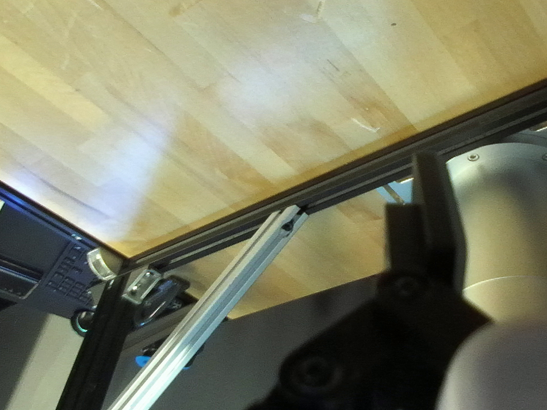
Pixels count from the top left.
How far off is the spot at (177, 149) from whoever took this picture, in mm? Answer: 514 millimeters.
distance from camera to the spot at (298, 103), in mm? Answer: 449 millimeters.
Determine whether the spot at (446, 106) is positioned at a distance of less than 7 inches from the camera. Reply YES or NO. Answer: NO.
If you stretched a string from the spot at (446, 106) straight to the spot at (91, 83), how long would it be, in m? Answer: 0.263 meters.
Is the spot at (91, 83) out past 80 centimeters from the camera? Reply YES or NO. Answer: NO.
